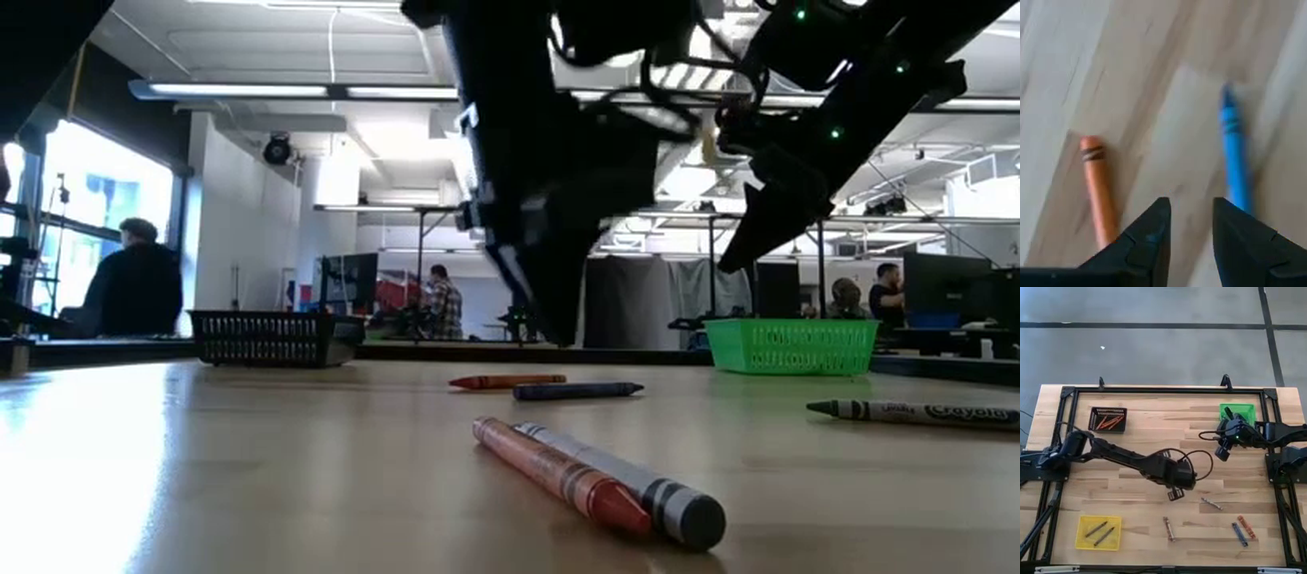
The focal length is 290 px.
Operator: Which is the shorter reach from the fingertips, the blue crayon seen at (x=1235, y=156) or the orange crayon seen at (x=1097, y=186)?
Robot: The blue crayon.
